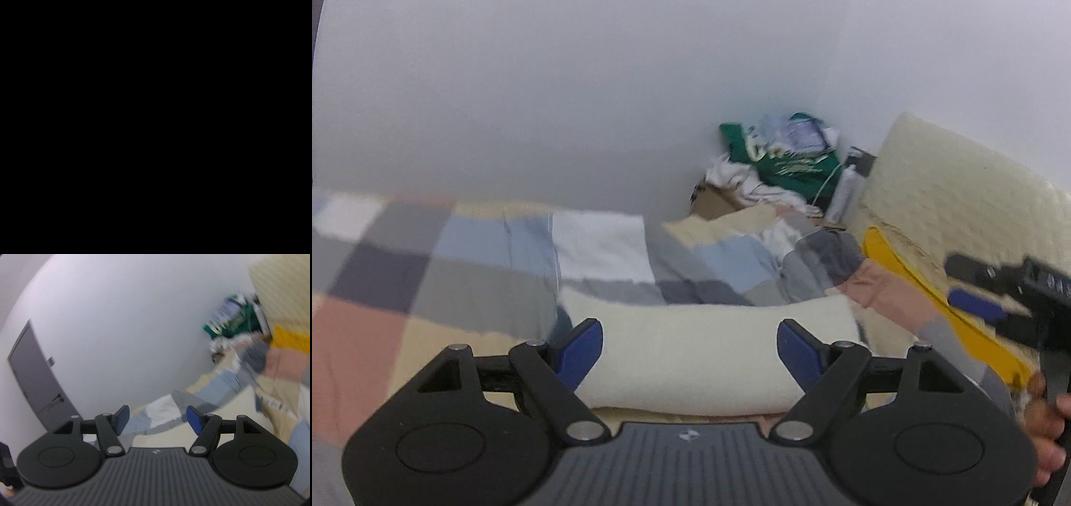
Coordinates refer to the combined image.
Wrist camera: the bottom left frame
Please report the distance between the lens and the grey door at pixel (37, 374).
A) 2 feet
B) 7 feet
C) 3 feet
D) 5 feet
D)
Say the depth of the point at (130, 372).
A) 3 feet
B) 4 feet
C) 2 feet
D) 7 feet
B)
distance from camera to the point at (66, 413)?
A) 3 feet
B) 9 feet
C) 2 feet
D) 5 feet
D)
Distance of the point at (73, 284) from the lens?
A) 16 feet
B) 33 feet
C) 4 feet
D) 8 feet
C)
